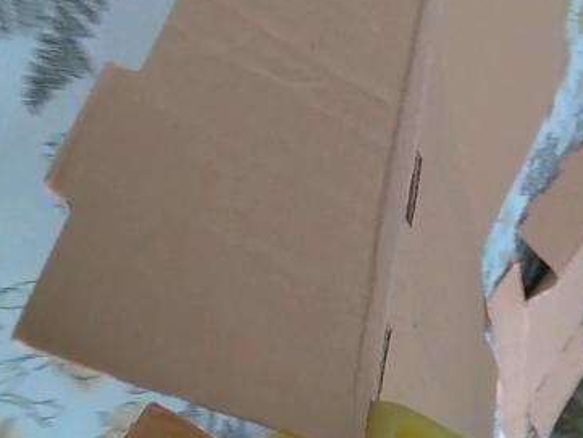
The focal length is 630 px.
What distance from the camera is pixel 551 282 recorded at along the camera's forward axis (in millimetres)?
389

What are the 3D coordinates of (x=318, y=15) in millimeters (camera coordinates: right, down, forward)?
(4, -32, 97)

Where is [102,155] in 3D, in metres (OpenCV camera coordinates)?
(-0.023, -0.008, 0.079)

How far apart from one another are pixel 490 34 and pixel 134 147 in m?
0.227

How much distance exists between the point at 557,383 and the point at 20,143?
0.534 metres

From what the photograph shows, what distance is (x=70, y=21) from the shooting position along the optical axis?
0.127m

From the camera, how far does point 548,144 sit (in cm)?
37.4

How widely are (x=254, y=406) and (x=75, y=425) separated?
0.096 meters

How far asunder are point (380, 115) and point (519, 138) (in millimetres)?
258

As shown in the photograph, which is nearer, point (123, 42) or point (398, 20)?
point (398, 20)

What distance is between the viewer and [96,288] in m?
0.075

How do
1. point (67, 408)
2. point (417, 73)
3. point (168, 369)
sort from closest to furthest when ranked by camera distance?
point (168, 369)
point (417, 73)
point (67, 408)

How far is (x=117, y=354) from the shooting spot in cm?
7.4

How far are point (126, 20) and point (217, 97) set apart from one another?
2.40 inches

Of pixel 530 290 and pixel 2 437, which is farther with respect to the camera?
pixel 530 290

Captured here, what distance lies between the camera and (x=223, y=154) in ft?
0.279

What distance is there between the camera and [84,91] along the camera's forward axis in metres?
0.134

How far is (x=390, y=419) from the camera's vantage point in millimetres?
84

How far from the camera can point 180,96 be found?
0.278 ft

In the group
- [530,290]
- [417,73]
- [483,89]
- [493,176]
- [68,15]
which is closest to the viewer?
[417,73]

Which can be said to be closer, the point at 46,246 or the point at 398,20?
the point at 398,20

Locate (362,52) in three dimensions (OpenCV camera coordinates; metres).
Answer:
(0.011, -0.027, 0.099)

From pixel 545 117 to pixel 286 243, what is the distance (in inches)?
12.37
